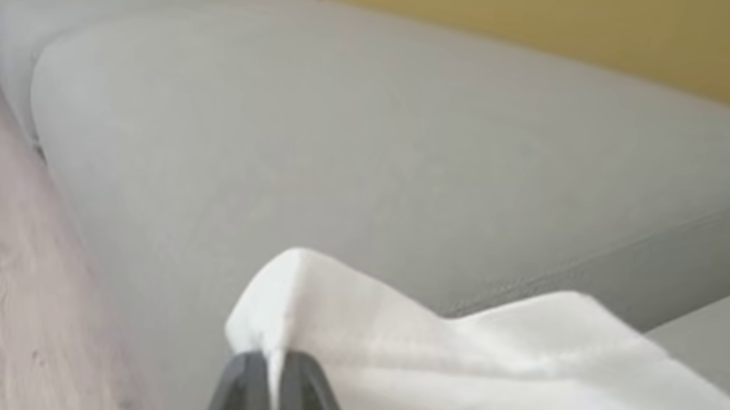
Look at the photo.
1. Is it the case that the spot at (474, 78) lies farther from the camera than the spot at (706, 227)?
yes
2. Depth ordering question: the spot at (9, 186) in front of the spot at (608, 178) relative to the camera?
no
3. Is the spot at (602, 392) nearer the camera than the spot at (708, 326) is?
yes
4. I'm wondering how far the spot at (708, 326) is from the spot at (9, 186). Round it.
That's roughly 153 cm.
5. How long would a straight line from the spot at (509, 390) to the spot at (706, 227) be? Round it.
Around 41 cm, point to point.
